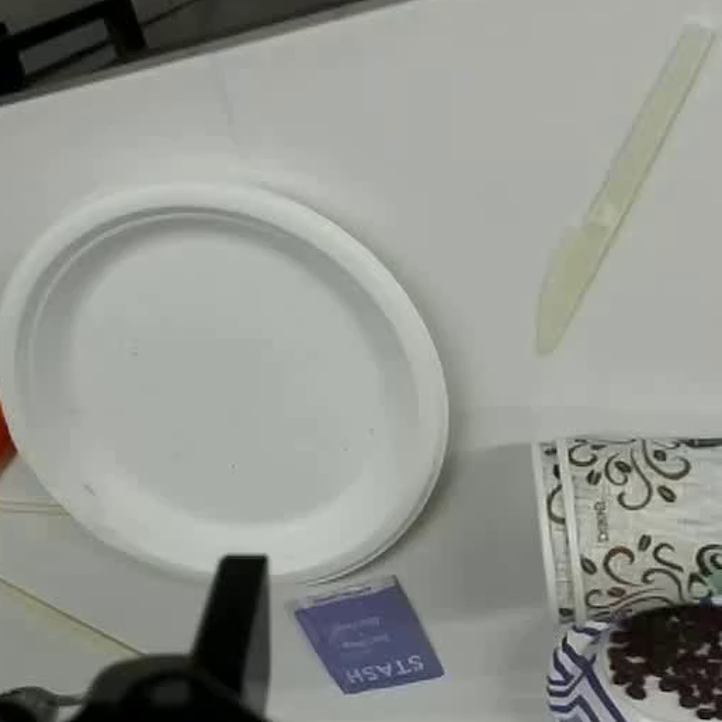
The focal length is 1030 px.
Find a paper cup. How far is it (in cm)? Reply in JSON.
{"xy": [693, 514], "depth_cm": 42.4}
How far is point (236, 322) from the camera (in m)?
0.496
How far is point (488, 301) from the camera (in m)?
0.466
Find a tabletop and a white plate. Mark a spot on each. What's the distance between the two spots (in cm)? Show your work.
Tabletop: at (481, 132), depth ≈ 42.7 cm
White plate: at (229, 379), depth ≈ 51.4 cm
Difference in the image plane ≈ 14.7 cm
Depth difference = 51.4 − 42.7 = 8.7 cm
Straight-line distance = √(difference in the image plane² + depth difference²) = √(14.7² + 8.7²) = 17.1 cm
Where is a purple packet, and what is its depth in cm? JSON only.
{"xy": [368, 637], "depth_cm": 58.0}
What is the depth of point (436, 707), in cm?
60.3
